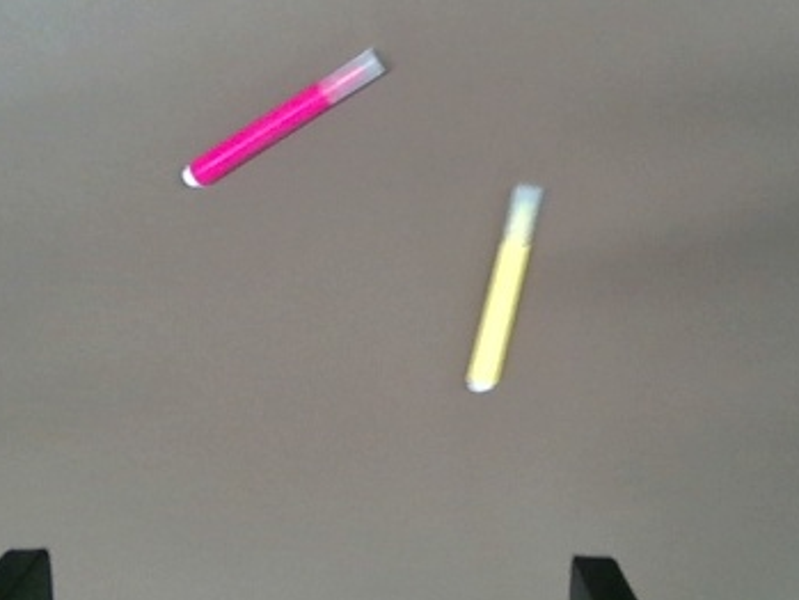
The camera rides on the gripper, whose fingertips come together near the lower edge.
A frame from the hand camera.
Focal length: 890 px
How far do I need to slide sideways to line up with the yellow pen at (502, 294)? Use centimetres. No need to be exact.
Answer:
Roughly 9 centimetres right.
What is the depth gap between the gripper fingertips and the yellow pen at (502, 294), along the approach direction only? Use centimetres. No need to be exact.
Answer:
It's 38 centimetres.
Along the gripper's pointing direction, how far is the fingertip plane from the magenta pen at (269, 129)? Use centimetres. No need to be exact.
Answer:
About 37 centimetres.
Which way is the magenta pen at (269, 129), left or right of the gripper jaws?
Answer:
Left, judging by the image.
